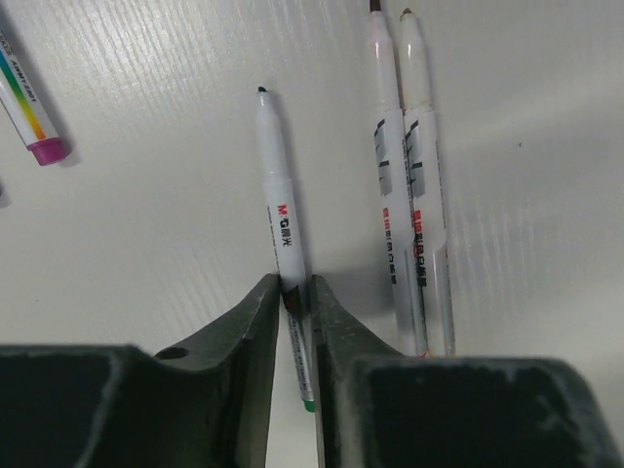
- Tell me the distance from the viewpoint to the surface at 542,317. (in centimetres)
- Approx. 15.0 centimetres
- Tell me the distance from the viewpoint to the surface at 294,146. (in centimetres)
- Approx. 13.4 centimetres
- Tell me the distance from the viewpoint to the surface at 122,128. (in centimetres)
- Approx. 13.5 centimetres
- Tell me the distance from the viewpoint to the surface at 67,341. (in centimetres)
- Approx. 16.8 centimetres
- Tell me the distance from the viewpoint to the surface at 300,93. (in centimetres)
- Approx. 12.8 centimetres
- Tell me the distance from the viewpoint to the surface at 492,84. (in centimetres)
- Approx. 12.3 centimetres
